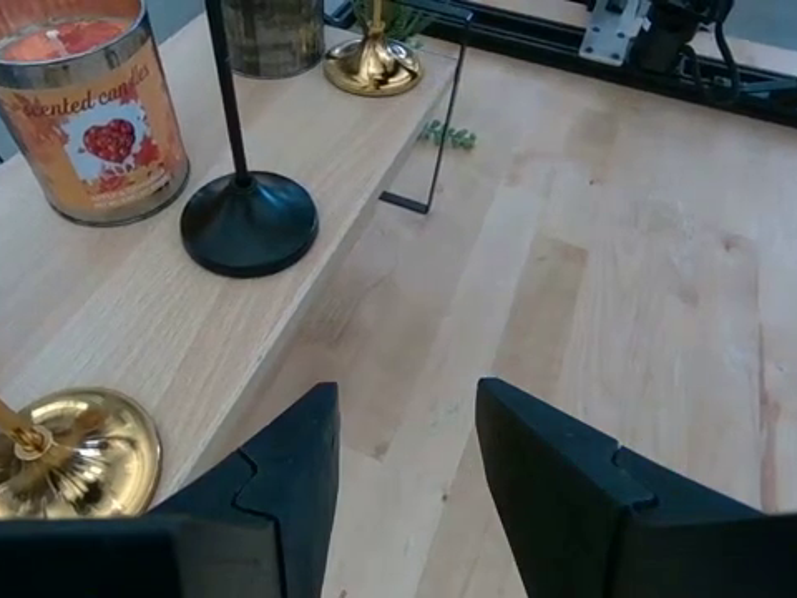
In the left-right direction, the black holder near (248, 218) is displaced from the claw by 0.060 m to the left.
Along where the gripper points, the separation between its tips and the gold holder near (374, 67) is 0.284 m.
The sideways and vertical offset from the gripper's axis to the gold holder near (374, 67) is 0.002 m to the right and 0.082 m up.
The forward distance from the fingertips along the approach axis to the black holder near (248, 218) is 0.154 m.
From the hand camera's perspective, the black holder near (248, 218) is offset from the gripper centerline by 0.008 m up.
